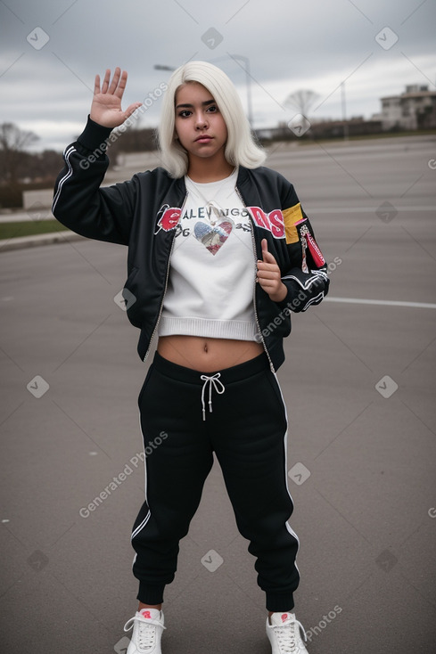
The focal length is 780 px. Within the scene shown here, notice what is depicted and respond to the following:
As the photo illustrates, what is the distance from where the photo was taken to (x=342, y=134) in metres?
52.6

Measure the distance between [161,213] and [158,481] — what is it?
3.18 feet

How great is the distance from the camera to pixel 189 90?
8.71ft

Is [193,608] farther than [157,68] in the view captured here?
No

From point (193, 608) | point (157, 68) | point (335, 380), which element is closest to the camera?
point (193, 608)

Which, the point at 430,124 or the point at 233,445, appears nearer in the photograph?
the point at 233,445

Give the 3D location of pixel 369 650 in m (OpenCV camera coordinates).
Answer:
(0.57, 1.22, 2.94)

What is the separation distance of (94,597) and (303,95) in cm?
4222

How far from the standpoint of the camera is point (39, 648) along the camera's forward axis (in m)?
3.01

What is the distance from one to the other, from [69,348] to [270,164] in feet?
100

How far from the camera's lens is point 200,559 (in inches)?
145

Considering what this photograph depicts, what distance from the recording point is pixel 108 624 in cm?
317

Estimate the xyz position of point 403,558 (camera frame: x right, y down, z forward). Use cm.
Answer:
(85, 107, 358)

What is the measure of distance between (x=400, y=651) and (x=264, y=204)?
1735 mm

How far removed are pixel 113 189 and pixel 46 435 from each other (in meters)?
2.92

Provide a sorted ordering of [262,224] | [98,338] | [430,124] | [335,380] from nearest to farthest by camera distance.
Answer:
[262,224] → [335,380] → [98,338] → [430,124]

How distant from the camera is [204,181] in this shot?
2.80m

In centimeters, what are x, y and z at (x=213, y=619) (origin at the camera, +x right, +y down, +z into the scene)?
(-2, 120, 320)

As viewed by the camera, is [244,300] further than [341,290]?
No

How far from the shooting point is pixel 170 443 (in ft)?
9.11

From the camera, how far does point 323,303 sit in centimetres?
890

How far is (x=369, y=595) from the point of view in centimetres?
331

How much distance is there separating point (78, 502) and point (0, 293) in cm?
713
